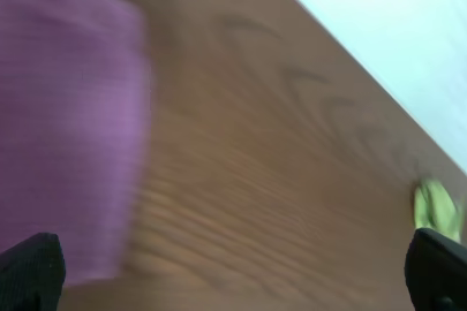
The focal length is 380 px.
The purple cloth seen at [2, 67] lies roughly 208 millimetres from the fingertips.
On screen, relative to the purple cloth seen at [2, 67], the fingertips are lower.
